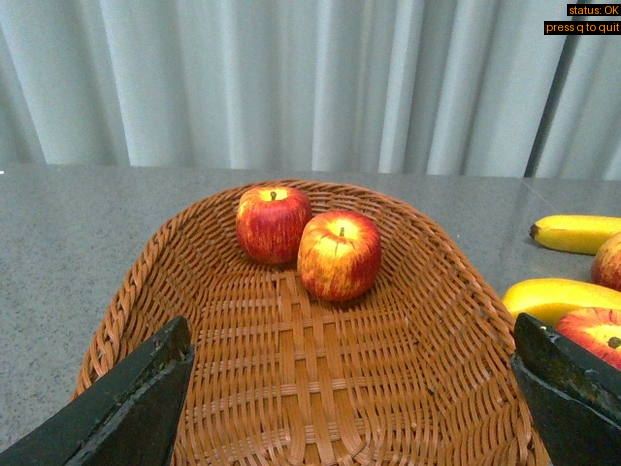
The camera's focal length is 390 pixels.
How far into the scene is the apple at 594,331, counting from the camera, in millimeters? 259 mm
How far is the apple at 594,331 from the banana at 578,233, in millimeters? 194 mm
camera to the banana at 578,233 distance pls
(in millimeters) 412 mm
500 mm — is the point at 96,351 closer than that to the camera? yes
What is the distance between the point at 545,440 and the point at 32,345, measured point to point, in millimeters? 333 mm
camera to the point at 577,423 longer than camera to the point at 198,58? no
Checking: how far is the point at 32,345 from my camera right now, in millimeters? 289 mm
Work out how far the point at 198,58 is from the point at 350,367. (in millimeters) 520 mm
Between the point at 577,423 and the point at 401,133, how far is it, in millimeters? 580 mm
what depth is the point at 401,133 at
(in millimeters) 612 mm
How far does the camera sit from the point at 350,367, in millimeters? 267 mm
